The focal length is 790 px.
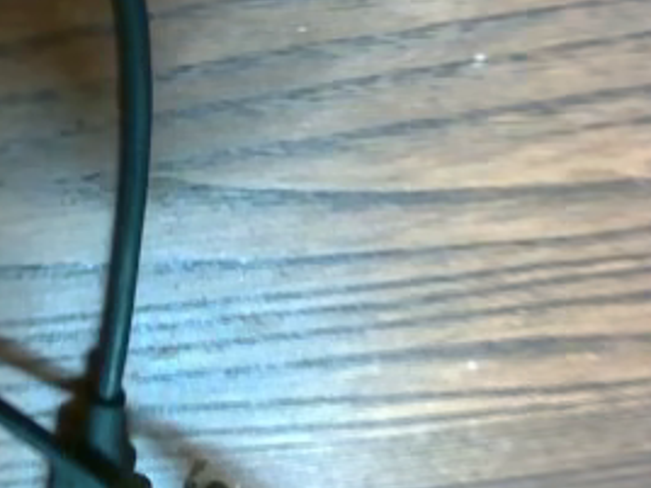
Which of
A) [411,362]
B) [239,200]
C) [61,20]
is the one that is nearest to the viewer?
[61,20]

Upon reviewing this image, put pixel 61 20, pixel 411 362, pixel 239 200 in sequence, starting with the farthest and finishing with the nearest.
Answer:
pixel 411 362, pixel 239 200, pixel 61 20

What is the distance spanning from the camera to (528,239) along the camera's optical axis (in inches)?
5.40

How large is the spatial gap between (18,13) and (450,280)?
0.266 ft

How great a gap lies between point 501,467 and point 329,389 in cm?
4.3

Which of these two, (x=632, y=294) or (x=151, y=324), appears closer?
(x=151, y=324)

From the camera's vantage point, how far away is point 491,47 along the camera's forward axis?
0.388 feet

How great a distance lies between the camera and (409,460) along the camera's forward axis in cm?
15.8

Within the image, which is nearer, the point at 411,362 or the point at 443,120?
the point at 443,120

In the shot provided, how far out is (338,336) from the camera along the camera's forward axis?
0.454 ft

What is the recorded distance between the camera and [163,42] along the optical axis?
10.5 centimetres

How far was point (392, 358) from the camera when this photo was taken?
144 millimetres

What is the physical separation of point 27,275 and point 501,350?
8.4 centimetres

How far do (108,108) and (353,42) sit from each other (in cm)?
3.6

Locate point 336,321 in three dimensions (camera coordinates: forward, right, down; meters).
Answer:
(0.137, 0.001, 0.013)

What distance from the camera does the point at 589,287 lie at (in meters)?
0.146

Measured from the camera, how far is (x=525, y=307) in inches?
5.69

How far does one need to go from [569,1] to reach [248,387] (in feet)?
0.258

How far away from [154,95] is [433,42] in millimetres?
40

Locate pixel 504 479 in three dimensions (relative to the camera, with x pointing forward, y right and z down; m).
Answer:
(0.167, 0.035, 0.047)

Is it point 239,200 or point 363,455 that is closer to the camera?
point 239,200

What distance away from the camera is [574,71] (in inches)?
4.86

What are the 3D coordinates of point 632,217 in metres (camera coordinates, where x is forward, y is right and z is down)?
(0.140, 0.049, -0.004)
